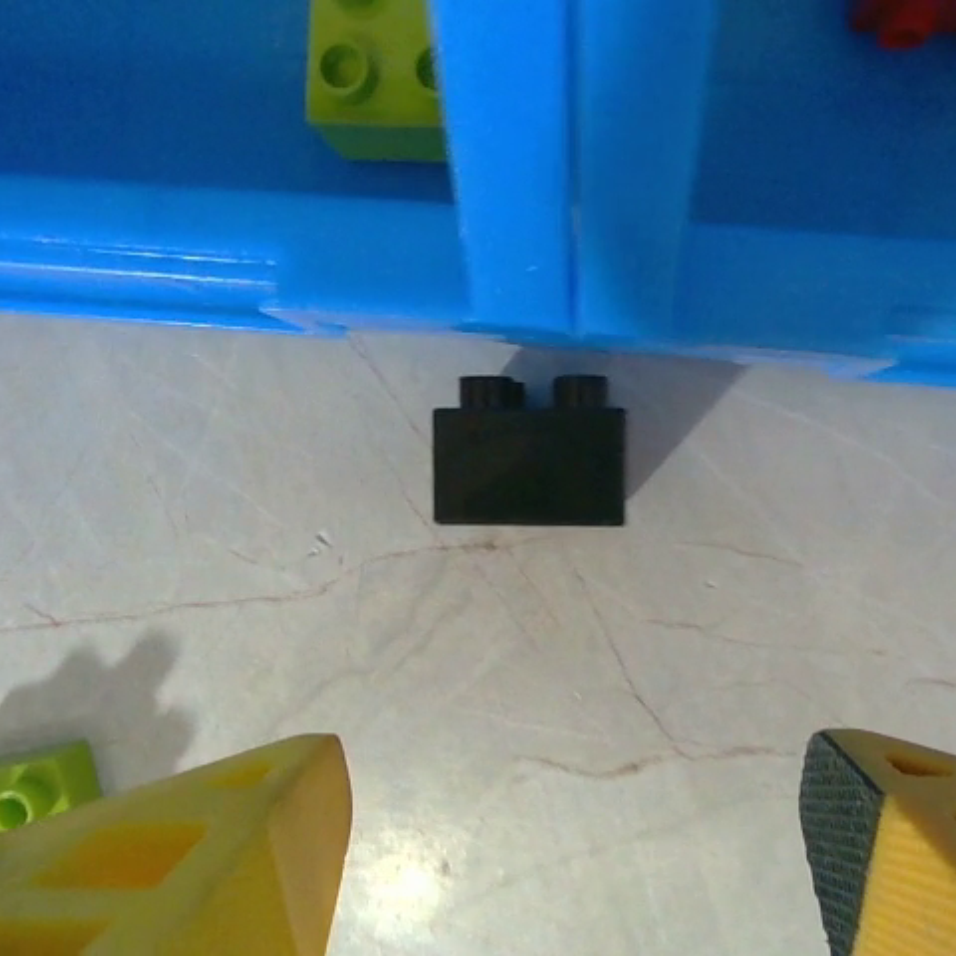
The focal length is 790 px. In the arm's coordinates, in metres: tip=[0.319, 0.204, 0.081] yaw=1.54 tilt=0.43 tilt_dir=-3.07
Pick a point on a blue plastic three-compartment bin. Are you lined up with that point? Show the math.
Blue plastic three-compartment bin: pixel (917, 263)
Where the gripper would land: (591, 644)
Gap right in the picture ~ 0.042 m
Gap up in the picture ~ 0.061 m
Picture right, in the arm's axes = (cos(yaw), sin(yaw)) = (cos(1.54), sin(1.54)) = (0.031, 1.000)
Picture up, in the arm's axes = (-sin(yaw), cos(yaw)) = (-1.000, 0.031)
Move = gap right * picture right + gap up * picture up = 0.042 * (0.031, 1.000) + 0.061 * (-1.000, 0.031) = (-0.060, 0.044) m
New position = tip + move = (0.319, 0.204) + (-0.060, 0.044) = (0.259, 0.248) m
Length of the move = sqrt((-0.060)**2 + 0.044**2) = 0.074 m
Lined up (within 0.02 m)? 0.074 >= 0.02, so no
